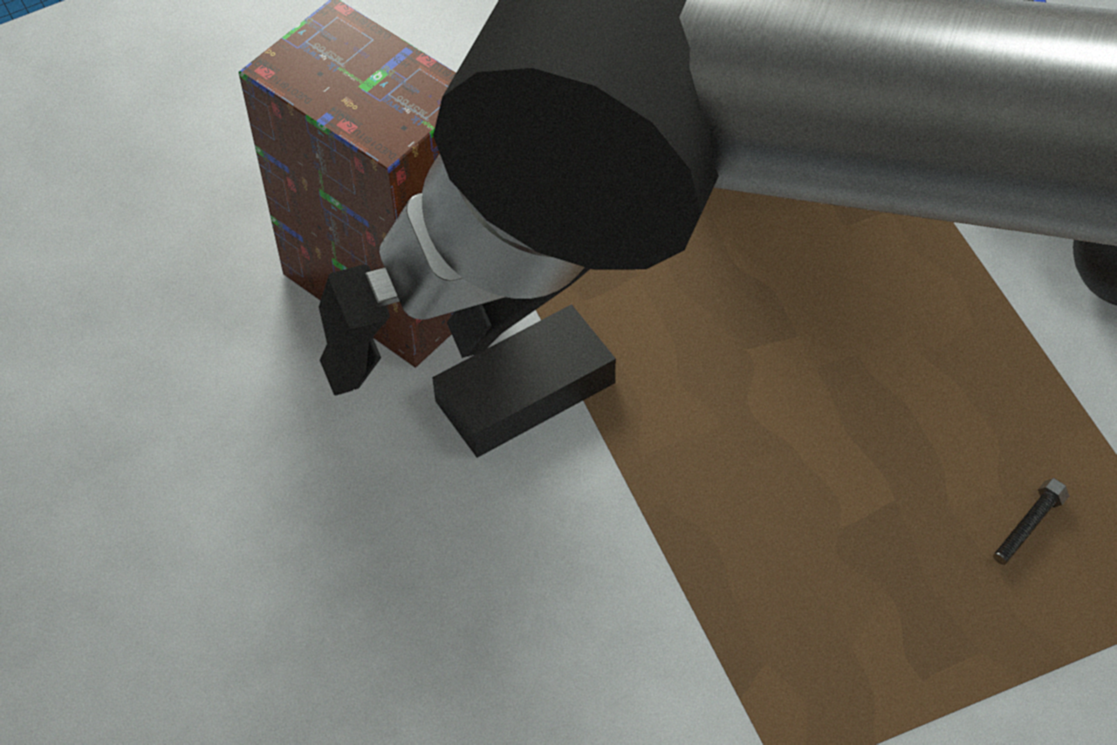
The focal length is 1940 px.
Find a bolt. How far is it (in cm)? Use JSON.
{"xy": [1046, 501], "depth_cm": 97.1}
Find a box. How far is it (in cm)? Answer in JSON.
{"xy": [345, 150], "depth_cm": 92.1}
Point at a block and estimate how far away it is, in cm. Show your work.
Position in the image: (524, 380)
Opposite edges: (449, 420), (599, 339)
Size in pixels = sqrt((599 - 449)^2 + (420 - 339)^2) = 170 px
Actual size ≈ 8.9 cm
Depth = focal length * actual size / size in pixels = 1940 * 8.9 / 170 = 101.6 cm
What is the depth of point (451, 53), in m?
1.170
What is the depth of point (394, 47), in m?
0.950
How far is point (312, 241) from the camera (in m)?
1.017
